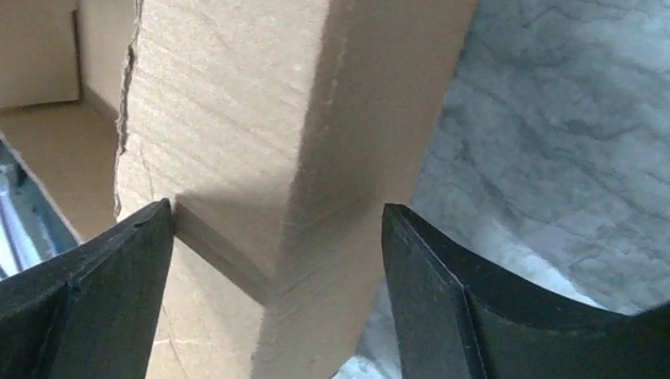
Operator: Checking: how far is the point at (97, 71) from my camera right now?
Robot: 31.4 centimetres
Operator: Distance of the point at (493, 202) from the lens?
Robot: 15.8 centimetres
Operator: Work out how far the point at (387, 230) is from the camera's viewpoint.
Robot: 13.9 centimetres
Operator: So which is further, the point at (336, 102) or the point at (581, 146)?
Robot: The point at (581, 146)
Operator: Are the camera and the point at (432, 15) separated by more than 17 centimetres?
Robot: No
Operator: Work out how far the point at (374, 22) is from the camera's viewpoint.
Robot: 10.6 centimetres
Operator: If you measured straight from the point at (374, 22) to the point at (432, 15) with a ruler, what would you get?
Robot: 2.6 centimetres
